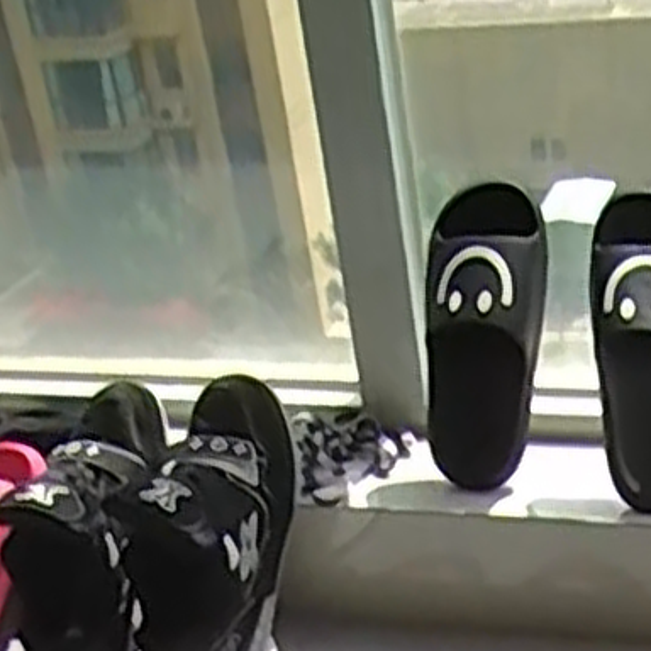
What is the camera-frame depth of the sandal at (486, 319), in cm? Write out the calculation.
Opposite edges: (486, 183), (486, 490)
Actual size across the line of sight ~ 27.5 cm
Apparent size = 490 - 183 = 307 px
Focal length ~ 1210 px
Depth = focal length * actual size / apparent size = 1210 * 27.5 / 307 = 108.4 cm
